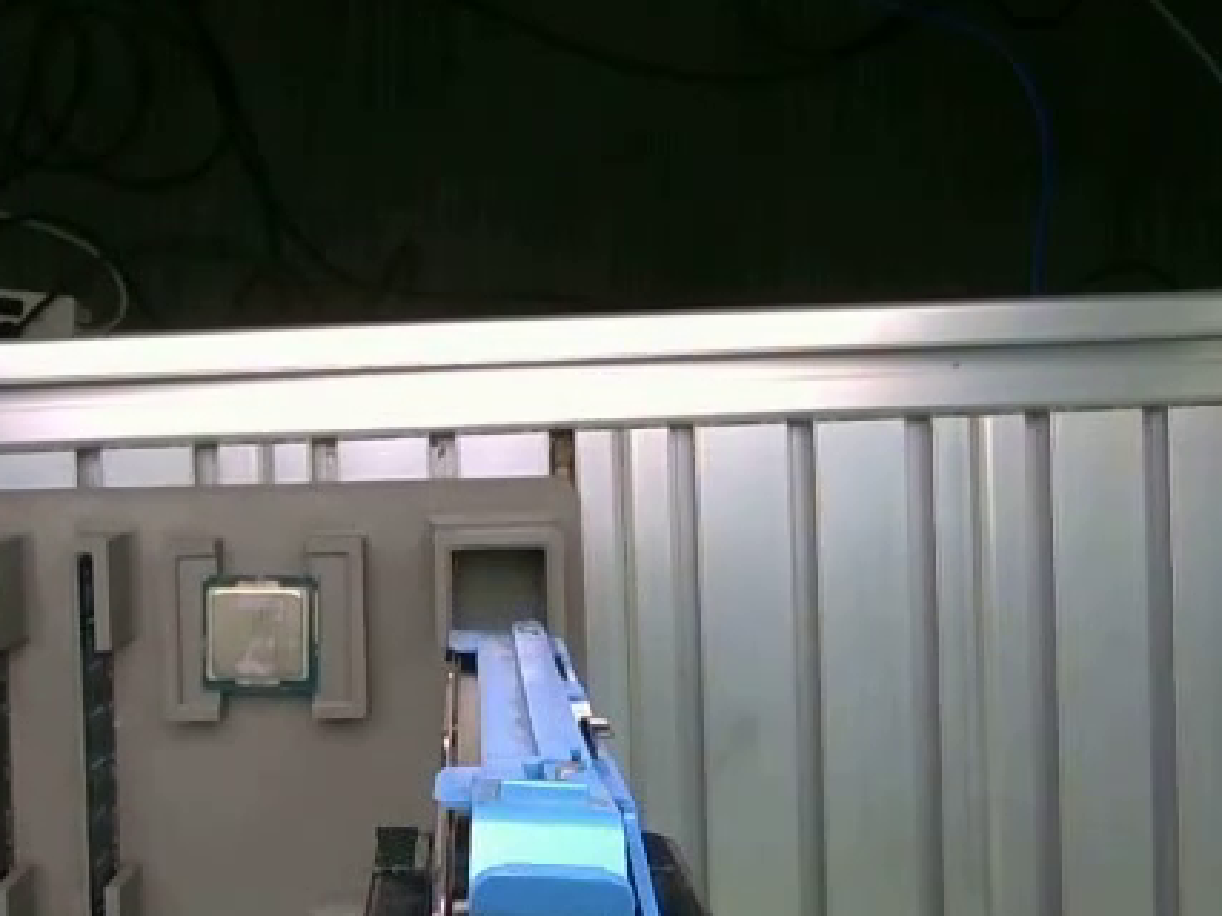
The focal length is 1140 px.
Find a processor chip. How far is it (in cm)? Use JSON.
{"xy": [264, 616], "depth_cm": 36.2}
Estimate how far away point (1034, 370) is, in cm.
37.9
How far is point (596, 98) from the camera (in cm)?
122.2
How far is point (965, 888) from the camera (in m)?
0.383
